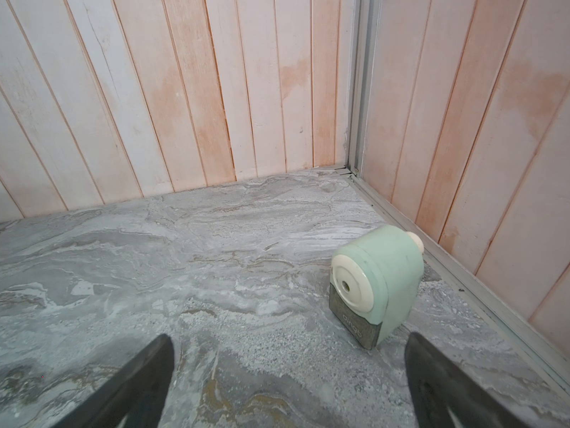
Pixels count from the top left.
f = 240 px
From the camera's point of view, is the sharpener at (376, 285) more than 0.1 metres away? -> Yes.
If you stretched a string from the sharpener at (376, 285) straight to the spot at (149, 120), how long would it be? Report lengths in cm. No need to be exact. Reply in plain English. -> Between the sharpener at (376, 285) and the spot at (149, 120), the distance is 49 centimetres.
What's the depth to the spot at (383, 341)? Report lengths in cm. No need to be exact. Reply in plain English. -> From where the picture was taken, the spot at (383, 341) is about 22 centimetres away.
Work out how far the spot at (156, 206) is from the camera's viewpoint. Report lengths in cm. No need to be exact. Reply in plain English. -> Relative to the camera, the spot at (156, 206) sits at a depth of 46 centimetres.
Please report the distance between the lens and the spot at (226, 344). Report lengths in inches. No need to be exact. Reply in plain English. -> The estimated depth of the spot at (226, 344) from the camera is 9 inches.
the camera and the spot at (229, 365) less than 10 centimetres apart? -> No.
